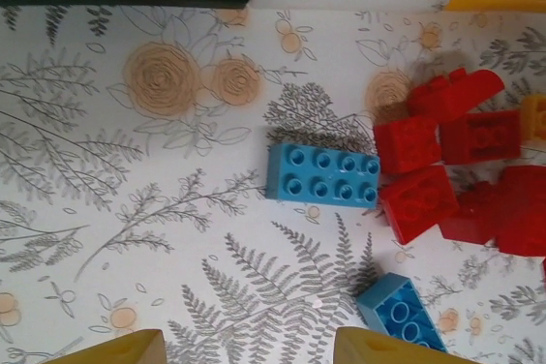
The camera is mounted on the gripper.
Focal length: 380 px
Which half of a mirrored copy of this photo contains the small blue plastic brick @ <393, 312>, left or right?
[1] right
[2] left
2
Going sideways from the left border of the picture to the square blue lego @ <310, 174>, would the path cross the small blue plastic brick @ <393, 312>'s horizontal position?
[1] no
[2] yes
1
